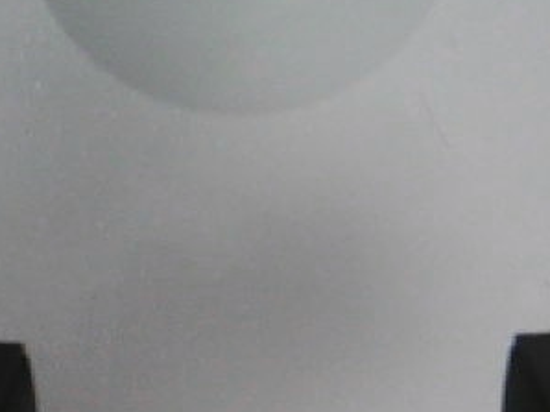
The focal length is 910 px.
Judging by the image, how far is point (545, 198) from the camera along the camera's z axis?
0.27m

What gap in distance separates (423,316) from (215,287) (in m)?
0.06

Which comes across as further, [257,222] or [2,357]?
[257,222]

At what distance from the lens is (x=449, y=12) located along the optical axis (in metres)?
0.28

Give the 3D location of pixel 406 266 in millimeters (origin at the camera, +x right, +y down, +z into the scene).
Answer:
(38, 18, 268)

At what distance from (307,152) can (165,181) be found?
4.3cm

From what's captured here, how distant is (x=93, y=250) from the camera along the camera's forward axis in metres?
0.26

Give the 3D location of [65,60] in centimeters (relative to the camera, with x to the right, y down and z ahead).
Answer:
(-6.3, -4.4, 27.2)

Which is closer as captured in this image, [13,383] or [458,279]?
[13,383]

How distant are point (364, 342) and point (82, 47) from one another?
12.2cm

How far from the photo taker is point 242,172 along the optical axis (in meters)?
0.27

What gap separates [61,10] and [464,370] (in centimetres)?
16.0

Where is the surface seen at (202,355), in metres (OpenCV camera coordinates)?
(-0.021, 0.043, 0.261)

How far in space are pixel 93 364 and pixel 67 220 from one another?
0.138 ft

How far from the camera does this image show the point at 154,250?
0.869ft

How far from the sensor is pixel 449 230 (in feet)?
0.89

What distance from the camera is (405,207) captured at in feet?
0.89

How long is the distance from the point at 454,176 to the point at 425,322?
44 mm

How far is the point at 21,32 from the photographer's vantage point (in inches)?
10.73

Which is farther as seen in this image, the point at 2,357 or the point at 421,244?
the point at 421,244

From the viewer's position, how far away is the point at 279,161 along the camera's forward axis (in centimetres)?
27.1
